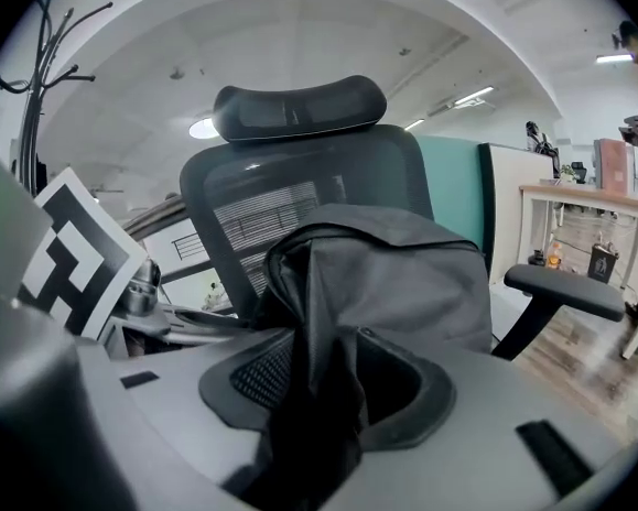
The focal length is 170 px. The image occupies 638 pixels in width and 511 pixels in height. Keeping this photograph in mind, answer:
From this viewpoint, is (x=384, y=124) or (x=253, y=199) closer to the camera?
(x=253, y=199)

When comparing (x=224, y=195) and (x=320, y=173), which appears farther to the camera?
(x=320, y=173)

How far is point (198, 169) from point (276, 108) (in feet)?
0.624

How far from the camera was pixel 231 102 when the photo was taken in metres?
0.213

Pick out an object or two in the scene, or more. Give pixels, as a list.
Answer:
- rack (42, 45)

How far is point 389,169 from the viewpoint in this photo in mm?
314

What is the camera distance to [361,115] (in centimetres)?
28.7

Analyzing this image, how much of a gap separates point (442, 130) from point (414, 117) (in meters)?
0.984

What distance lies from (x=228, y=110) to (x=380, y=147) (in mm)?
313

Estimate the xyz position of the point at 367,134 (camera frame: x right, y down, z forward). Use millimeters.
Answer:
(106, -266, 308)

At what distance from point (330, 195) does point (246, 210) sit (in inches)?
5.95

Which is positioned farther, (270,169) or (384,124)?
(384,124)

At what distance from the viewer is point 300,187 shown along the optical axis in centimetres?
28.5

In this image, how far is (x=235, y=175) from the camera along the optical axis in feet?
0.846

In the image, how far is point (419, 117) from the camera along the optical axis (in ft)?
12.589

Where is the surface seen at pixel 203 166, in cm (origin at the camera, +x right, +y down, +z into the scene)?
(-20.9, -15.6, 24.3)

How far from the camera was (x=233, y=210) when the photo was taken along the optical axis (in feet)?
0.840

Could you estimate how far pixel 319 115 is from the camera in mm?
284
